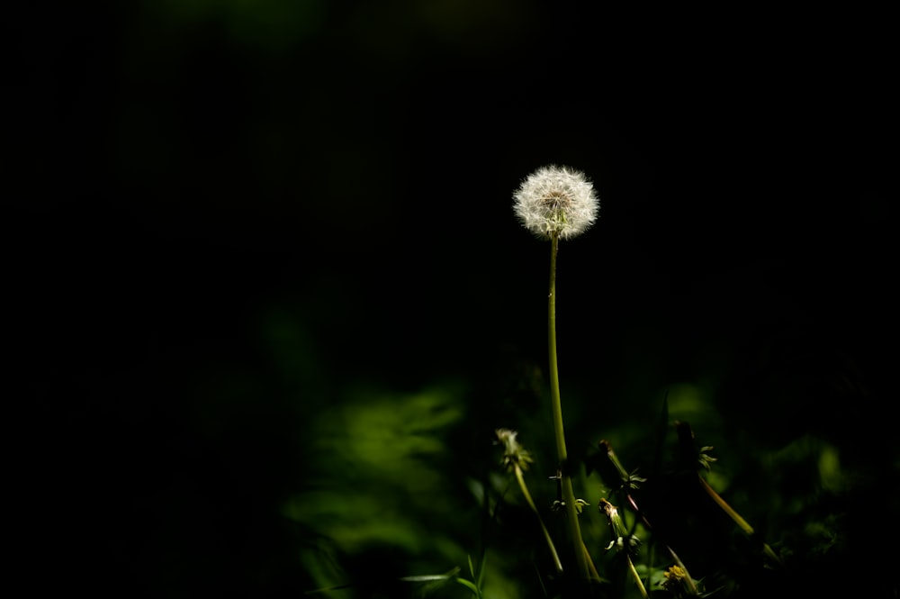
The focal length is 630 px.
Looking at the picture, what's the actual width of the white dandelion puff located at 556,203? Report lengths in centimeters. Tell me briefly. 5 cm or so.
Need to know how long the green stem located at 559,428 is before moving on. Report lengths in centimeters. Answer in a sentence. I make the green stem located at 559,428 about 16 cm.
Looking at this picture, how long is the dandelion located at 556,222? Report lengths in centimeters. Answer in a sentence. It's 22 cm long.
Tell me how far into the scene the green stem located at 559,428 sits, measured from the camera. Report lengths in centimeters. Tell me briefly. Depth: 28 cm.
